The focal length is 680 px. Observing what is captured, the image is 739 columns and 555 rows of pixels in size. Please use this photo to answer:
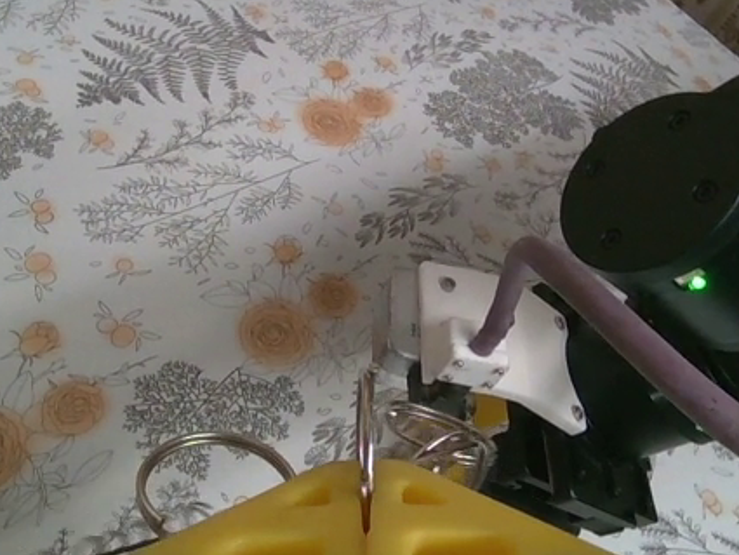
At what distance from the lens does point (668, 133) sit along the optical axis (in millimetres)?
194

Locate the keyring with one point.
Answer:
[366, 428]

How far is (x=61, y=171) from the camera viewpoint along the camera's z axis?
38.1 cm

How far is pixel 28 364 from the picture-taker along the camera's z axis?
316 mm

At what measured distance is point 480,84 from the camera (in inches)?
21.34

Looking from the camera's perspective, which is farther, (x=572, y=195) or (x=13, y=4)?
(x=13, y=4)

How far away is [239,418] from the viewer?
333 millimetres

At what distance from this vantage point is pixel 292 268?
0.391m

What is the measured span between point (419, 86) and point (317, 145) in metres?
0.116

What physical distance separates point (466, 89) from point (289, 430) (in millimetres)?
320

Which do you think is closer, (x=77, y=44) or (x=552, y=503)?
(x=552, y=503)

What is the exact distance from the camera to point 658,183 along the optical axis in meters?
0.189

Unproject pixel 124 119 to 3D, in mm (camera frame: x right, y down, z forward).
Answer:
(-154, -99, 415)

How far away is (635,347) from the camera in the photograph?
13.5 cm

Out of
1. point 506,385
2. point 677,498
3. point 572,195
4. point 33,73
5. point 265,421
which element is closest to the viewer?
point 572,195

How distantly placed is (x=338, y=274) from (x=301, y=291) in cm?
2.6

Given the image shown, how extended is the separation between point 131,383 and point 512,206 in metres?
0.278

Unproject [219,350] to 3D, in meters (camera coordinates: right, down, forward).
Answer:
(-0.077, 0.037, 0.349)
